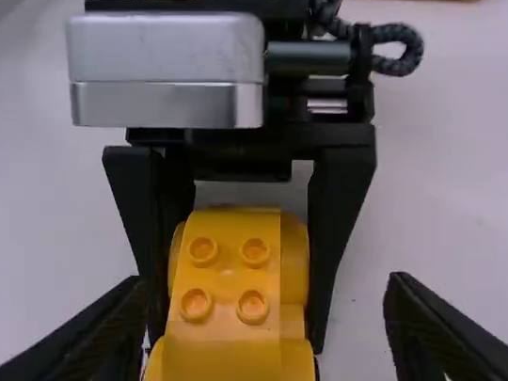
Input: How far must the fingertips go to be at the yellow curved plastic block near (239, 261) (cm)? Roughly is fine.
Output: 2
